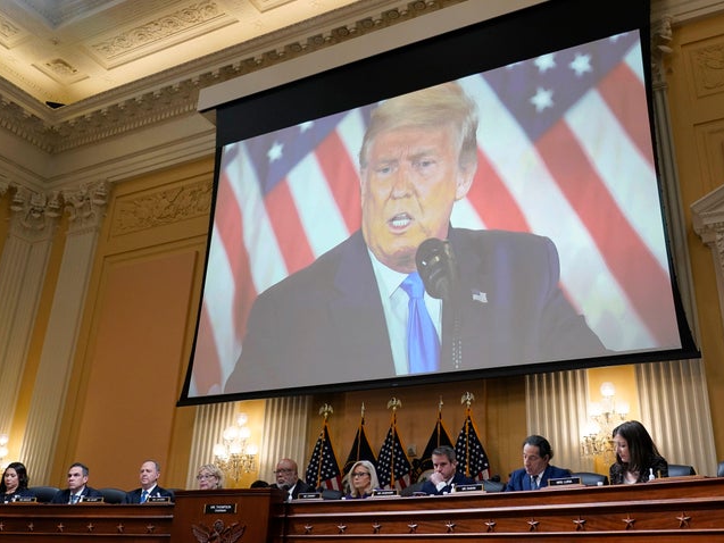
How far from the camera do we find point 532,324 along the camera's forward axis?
607 cm

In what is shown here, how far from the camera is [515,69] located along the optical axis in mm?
7047

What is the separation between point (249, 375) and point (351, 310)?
3.95ft

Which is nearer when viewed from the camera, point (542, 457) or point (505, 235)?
point (542, 457)

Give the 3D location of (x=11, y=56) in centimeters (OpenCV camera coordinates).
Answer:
(-461, -284, 1013)

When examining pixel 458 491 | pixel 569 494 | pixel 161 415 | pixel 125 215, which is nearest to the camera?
pixel 569 494

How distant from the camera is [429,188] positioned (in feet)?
23.1

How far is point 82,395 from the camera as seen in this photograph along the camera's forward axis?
8.92m

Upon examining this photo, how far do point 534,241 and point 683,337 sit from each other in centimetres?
140

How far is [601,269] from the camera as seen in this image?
19.6 ft

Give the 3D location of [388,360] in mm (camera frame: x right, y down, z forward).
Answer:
(221, 758, 6609)

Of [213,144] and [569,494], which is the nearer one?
[569,494]

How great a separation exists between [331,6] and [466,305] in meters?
4.48

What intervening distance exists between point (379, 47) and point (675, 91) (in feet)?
9.38

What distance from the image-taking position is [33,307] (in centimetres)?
977

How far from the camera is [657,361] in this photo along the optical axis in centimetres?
557

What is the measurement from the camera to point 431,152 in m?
7.17

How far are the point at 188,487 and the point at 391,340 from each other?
2.70 meters

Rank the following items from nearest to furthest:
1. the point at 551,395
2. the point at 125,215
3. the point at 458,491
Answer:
the point at 458,491, the point at 551,395, the point at 125,215

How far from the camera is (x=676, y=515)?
3285mm

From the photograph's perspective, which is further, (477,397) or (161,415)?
(161,415)

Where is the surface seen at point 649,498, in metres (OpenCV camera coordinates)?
(1.24, 0.98, 3.37)

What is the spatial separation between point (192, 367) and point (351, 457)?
1.99 m
